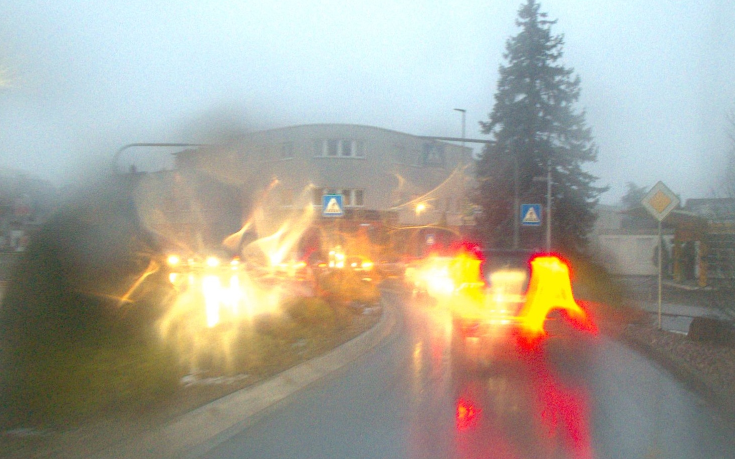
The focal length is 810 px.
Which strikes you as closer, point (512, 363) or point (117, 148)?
point (512, 363)

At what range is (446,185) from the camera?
71.8 metres

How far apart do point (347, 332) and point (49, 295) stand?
7.90m

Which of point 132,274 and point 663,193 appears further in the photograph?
point 663,193

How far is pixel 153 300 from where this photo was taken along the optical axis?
22.3 feet

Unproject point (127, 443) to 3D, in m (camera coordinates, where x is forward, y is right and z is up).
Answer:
(6.19, -1.83, -1.56)

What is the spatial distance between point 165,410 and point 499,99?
37220 mm

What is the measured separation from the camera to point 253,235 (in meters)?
67.0

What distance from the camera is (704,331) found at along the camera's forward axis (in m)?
14.1

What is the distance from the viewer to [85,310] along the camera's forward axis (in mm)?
6521

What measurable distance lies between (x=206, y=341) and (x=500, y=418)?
4.97 meters

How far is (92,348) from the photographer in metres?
6.44

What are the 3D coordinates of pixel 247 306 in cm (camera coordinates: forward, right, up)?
(1177, -174, -106)

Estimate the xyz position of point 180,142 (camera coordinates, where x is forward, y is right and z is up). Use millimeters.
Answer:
(34873, -7988, 3538)

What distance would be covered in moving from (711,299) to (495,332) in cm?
546

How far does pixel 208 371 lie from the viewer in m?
8.77

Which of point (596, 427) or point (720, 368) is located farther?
point (720, 368)

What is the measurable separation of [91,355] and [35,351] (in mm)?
449

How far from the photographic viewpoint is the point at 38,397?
21.4 ft

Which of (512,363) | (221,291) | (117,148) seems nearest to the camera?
(512,363)

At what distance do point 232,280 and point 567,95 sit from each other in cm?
2176

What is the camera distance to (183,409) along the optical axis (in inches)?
290

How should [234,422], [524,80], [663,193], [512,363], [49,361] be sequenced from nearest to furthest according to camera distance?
[49,361] → [234,422] → [512,363] → [663,193] → [524,80]
